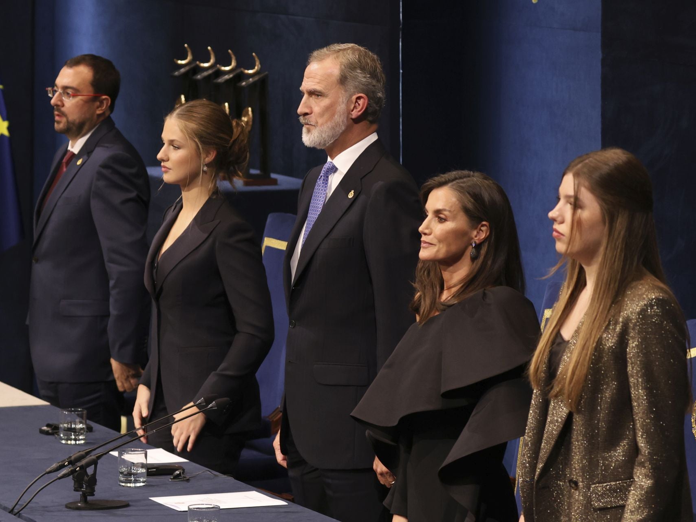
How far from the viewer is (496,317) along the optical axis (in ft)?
16.2

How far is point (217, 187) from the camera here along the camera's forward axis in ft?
21.4

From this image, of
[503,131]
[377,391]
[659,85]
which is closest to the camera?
[377,391]

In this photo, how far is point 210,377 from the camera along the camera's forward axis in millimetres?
6088

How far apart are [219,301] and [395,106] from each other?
5202 mm

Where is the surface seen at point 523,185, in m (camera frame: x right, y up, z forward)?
(0.78, 0.33, 9.86)

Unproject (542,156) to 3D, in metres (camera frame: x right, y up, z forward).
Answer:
(0.84, 0.45, 9.57)

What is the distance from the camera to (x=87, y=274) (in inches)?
319

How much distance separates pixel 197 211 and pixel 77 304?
1.74 meters

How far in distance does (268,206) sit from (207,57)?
943 mm

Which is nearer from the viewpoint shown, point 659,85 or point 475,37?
point 659,85

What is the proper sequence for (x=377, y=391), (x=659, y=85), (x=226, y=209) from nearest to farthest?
(x=377, y=391)
(x=226, y=209)
(x=659, y=85)

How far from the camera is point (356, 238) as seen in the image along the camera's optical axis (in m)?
5.82

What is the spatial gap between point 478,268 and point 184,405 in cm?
145

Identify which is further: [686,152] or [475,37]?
[475,37]

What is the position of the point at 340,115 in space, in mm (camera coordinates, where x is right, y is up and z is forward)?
(-20, 392, 5973)

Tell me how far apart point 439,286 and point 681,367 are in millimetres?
1391

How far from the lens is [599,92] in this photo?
8.50 meters

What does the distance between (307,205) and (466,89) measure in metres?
4.66

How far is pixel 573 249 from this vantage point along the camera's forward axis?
4138 mm

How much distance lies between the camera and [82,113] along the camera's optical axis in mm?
8355

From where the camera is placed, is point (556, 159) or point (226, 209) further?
point (556, 159)

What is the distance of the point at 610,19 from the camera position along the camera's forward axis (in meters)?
8.33
